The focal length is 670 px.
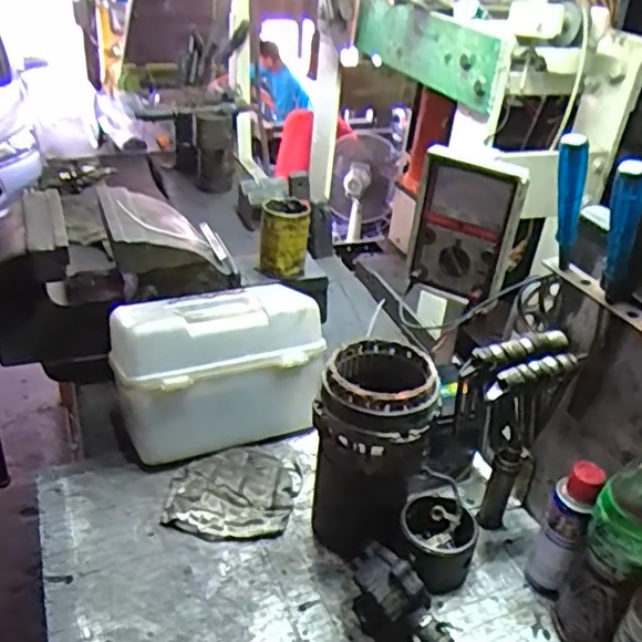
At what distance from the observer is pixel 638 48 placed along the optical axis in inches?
46.98

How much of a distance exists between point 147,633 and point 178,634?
0.103 ft

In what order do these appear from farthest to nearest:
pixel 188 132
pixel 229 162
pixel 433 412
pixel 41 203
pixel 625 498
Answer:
pixel 229 162, pixel 188 132, pixel 41 203, pixel 433 412, pixel 625 498

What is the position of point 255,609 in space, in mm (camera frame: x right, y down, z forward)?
(-71, 311, 717)

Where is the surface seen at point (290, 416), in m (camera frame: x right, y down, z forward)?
(-0.042, 0.132, 0.920)

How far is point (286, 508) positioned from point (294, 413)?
138mm

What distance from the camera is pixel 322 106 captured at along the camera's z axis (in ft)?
5.53

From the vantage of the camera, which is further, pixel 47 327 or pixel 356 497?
pixel 47 327

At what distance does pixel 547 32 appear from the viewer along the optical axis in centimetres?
112.4

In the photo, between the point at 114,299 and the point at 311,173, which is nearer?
the point at 114,299

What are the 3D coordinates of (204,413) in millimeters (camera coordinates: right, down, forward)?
(-153, 121, 872)

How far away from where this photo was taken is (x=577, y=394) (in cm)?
72.4

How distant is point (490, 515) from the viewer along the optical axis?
2.713 feet

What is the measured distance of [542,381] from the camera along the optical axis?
684 mm

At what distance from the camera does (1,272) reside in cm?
90.5

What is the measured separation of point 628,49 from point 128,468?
3.602 ft

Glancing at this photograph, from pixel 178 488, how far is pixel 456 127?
0.77 metres

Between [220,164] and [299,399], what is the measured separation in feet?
2.98

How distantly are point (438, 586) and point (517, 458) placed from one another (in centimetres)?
17.5

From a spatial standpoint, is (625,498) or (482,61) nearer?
(625,498)

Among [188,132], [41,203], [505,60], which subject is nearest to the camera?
[41,203]

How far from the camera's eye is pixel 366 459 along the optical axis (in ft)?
2.29

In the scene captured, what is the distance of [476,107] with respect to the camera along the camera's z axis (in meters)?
1.14
